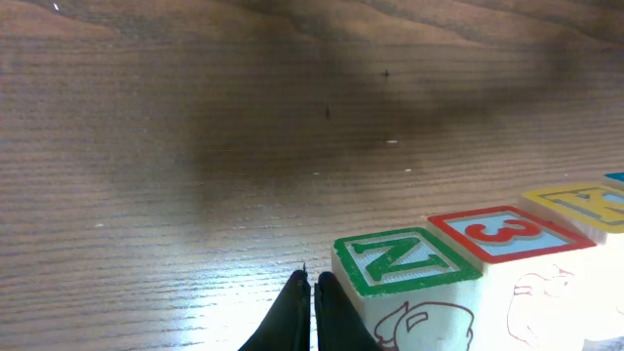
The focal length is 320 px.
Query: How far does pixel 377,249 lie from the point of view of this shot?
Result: 9 cm
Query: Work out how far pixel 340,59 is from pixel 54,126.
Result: 13 cm
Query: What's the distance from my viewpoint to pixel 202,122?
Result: 15 cm
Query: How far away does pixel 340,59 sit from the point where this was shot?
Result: 16 cm
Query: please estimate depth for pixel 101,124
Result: 14 cm
